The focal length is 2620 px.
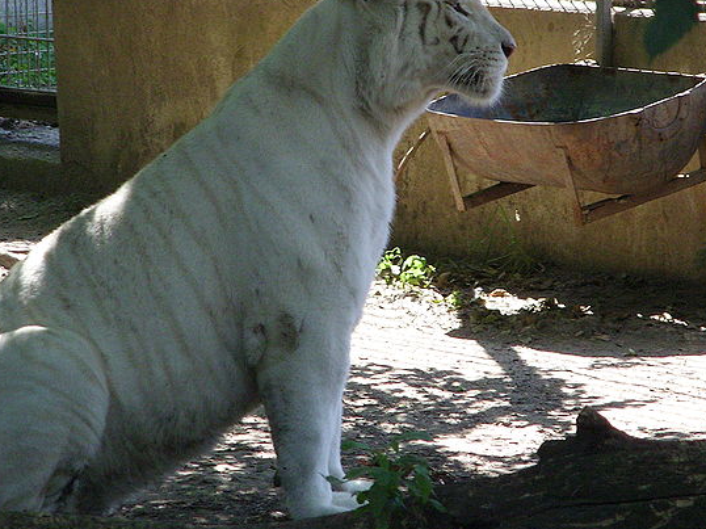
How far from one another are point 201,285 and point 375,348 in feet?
21.1

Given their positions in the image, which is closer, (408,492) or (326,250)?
(408,492)

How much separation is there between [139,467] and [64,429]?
0.61 meters

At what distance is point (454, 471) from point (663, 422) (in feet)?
5.25

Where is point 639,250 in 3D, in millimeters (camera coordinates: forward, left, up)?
(15676, -1717, 86)

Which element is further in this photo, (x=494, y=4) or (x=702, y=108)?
(x=494, y=4)

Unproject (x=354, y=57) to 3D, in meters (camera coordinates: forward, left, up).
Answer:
(7.79, -0.01, 0.62)

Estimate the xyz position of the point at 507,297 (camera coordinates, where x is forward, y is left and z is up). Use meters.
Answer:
(15.51, -0.91, -0.19)

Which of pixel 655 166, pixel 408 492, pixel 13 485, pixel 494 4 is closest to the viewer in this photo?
pixel 408 492

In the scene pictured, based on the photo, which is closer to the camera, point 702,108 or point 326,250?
point 326,250

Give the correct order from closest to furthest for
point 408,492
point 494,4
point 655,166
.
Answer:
point 408,492 → point 655,166 → point 494,4

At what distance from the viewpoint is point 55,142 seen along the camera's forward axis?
72.6 ft

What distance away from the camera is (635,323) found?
1453 cm

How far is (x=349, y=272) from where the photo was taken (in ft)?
24.6

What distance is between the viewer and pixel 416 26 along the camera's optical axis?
7884mm

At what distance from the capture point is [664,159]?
13327mm

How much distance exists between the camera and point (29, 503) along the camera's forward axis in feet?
22.1

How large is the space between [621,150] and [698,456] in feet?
24.9

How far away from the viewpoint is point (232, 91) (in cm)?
798

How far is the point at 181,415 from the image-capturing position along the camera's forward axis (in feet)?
24.1

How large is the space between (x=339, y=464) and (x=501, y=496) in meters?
2.68

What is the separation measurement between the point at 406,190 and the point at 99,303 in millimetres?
10182

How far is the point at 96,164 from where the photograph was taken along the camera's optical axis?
19969 millimetres
